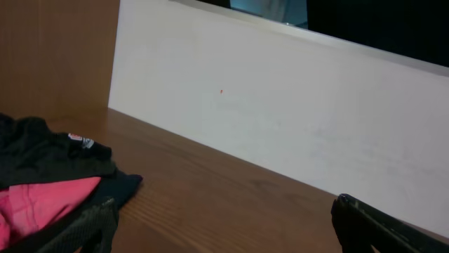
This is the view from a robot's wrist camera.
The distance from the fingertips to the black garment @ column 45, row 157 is 0.419 meters.
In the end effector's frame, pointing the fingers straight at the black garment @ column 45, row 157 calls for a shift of 0.306 meters to the left and 0.142 meters down.
